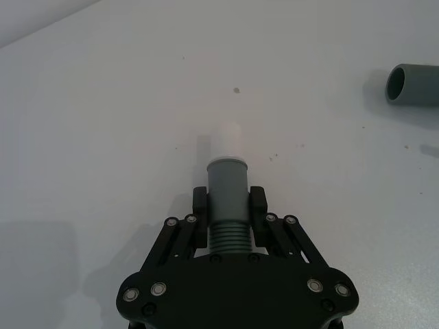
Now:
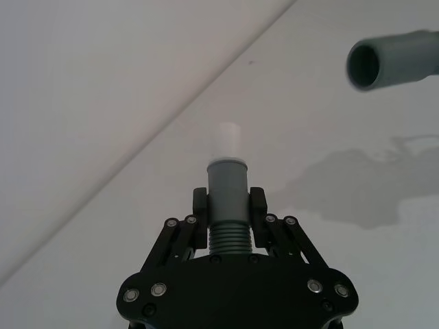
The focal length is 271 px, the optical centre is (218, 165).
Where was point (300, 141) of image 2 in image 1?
[333, 53]
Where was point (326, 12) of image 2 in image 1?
out of view
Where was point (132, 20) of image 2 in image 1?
out of view
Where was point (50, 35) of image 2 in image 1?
out of view
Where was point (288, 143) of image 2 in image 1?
[317, 52]
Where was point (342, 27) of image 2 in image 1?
out of view
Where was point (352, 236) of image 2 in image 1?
[373, 183]
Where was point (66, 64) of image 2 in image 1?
out of view
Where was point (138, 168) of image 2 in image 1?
[109, 34]
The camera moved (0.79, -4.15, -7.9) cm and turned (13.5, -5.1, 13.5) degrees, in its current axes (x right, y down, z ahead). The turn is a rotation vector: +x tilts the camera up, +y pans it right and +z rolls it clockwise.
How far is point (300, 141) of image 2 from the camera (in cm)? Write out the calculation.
In image 1: (333, 53)
Lens distortion: small
Corrected for the turn = (333, 53) rotated by (-13.5, 5.1, -13.5) degrees = (331, 94)
Parallax in y = 94 - 141 = -47 px
Pixels from centre = 94 - 165 = -71 px
Depth = (focal length · move down - pixels from centre · move ahead) / parallax = (271 · (-4.15) - (-71) · (-7.9)) / (-47) = (-1124.65 - 560.9) / (-47) = -1685.55 / (-47) = 35.9 cm
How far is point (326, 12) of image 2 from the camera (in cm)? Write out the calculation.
In image 1: out of view, so can't triangulate
Depth ≈ 58.0 cm
